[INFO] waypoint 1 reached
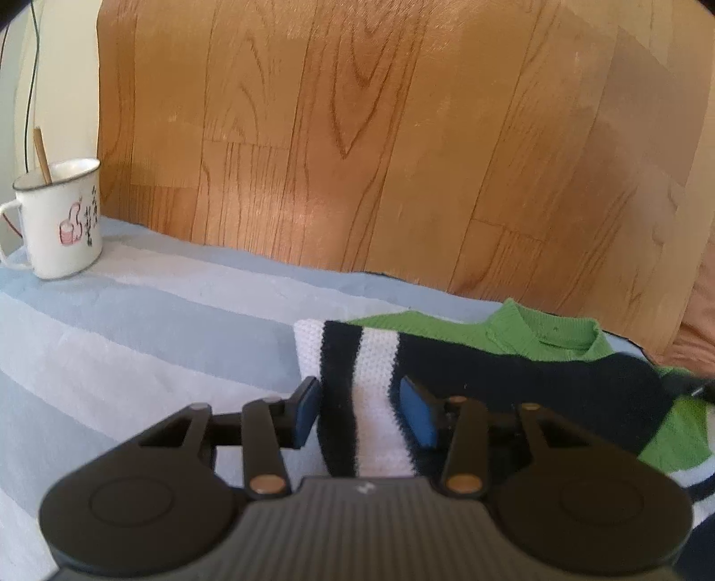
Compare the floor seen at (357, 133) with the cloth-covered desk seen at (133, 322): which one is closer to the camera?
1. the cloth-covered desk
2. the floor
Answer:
1
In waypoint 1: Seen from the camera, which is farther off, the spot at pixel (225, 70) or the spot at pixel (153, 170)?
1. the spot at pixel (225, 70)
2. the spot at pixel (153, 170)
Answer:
2
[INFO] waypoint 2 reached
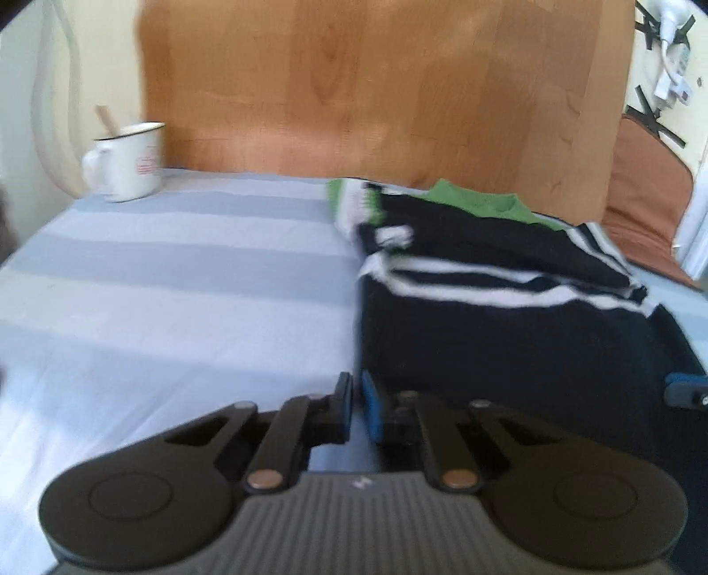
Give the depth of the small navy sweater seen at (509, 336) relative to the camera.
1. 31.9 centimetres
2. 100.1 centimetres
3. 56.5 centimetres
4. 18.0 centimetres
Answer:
4
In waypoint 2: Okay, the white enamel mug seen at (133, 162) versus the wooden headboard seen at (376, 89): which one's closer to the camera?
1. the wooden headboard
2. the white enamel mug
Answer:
2
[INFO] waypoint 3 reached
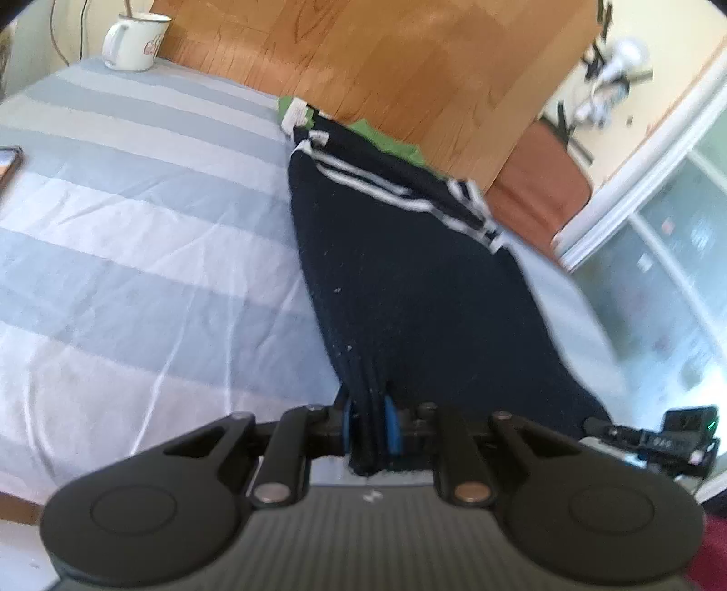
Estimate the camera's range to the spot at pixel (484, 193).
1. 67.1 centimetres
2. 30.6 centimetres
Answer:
1
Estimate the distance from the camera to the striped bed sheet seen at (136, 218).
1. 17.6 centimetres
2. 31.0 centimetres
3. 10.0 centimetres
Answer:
1
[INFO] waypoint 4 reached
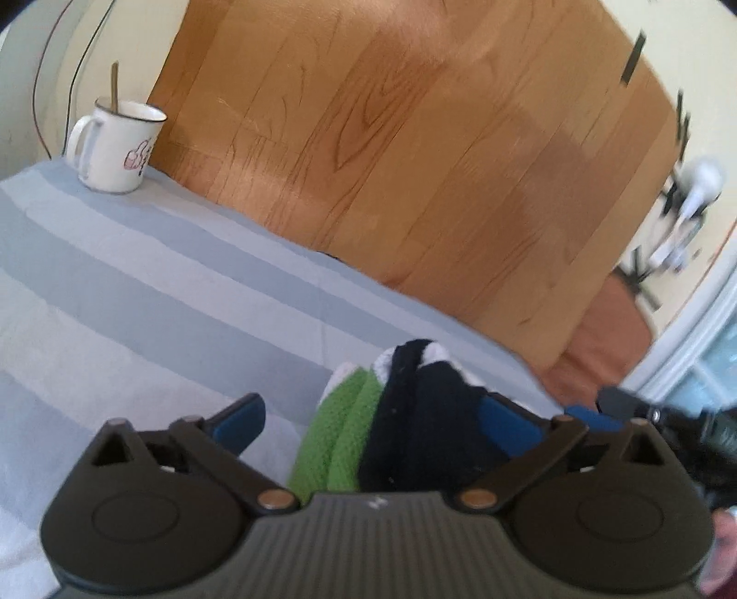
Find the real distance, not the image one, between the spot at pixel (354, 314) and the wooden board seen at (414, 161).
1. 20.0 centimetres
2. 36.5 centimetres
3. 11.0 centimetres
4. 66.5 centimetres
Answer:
1
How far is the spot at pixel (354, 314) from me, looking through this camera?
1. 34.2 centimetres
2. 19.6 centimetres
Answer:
1
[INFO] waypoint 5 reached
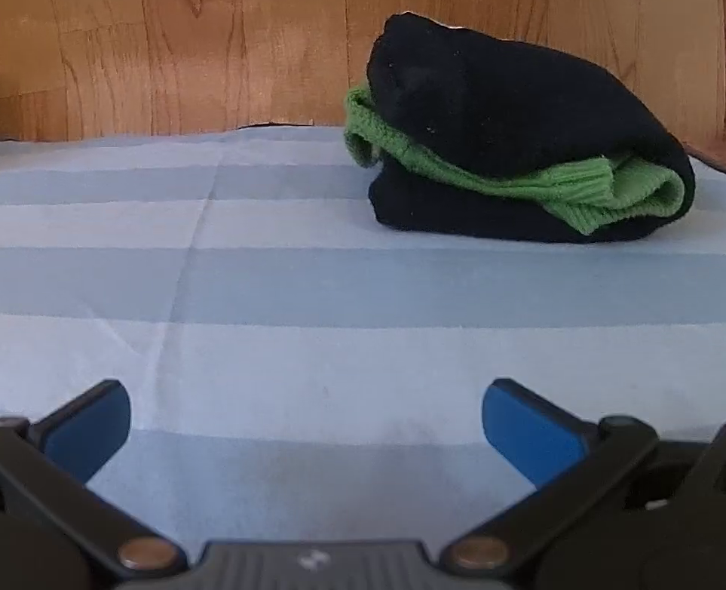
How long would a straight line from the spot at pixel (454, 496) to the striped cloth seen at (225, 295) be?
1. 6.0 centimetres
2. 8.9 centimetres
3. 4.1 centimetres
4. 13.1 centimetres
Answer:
4
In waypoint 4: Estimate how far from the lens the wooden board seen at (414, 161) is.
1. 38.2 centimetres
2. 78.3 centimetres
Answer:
1
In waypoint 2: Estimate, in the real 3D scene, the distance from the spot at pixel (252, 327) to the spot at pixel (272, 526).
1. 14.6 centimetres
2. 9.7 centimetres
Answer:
1
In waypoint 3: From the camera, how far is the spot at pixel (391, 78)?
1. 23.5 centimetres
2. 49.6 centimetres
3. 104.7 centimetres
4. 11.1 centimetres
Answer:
2
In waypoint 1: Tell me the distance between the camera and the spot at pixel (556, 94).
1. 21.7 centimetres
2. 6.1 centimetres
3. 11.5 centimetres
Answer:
1
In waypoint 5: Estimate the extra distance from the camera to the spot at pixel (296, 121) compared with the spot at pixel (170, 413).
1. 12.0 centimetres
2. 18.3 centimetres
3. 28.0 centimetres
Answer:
3
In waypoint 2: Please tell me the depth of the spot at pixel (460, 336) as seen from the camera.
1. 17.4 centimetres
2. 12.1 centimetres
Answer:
1
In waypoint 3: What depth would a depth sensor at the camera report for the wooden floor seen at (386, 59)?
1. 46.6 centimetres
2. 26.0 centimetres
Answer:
1
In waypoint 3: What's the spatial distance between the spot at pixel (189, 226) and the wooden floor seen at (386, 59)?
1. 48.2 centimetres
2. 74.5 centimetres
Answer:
1
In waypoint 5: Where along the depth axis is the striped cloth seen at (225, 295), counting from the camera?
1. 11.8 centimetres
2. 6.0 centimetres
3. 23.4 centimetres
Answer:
3
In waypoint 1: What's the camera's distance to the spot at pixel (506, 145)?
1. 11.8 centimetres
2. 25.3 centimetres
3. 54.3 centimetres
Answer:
2
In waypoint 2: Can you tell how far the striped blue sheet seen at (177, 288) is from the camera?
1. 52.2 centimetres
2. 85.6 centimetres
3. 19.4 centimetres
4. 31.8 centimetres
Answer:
3
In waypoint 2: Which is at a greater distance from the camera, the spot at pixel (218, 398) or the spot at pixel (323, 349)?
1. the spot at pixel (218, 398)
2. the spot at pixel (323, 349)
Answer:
2
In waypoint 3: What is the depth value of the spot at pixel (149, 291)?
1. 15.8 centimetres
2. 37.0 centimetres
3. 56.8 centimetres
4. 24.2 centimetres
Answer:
1
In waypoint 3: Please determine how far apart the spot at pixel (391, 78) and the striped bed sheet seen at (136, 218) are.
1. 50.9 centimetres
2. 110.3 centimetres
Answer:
1
